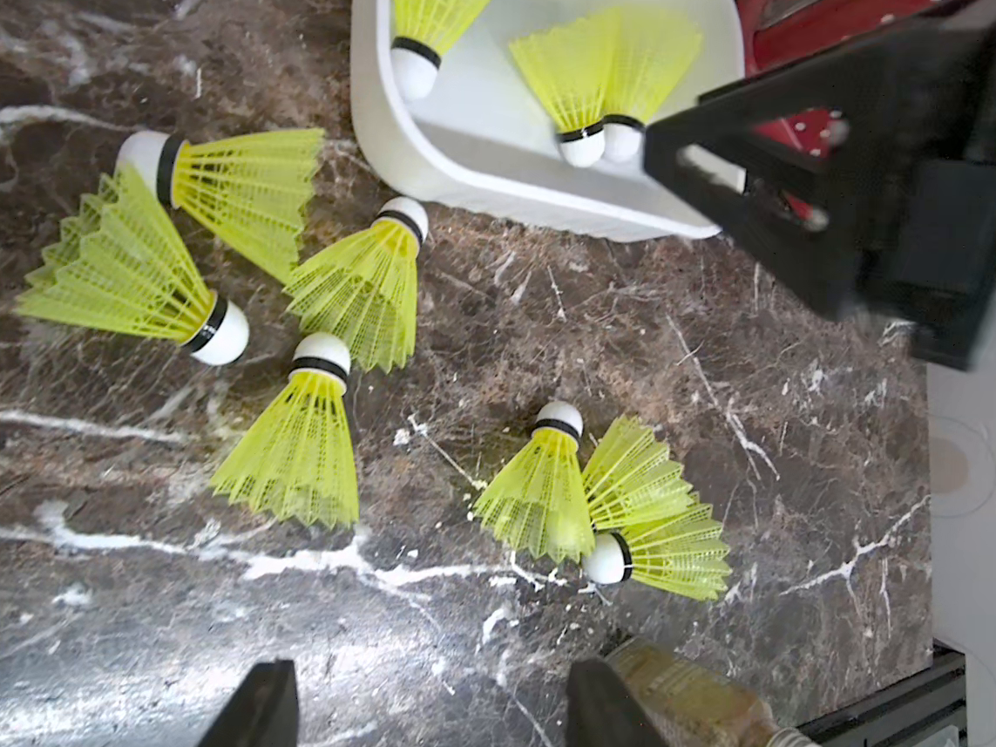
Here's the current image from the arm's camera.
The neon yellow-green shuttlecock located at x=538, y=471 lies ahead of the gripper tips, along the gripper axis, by 18.4cm.
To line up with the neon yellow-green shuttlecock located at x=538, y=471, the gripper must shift right.
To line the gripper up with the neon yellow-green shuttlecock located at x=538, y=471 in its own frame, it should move 5.7cm right and 9.9cm down.
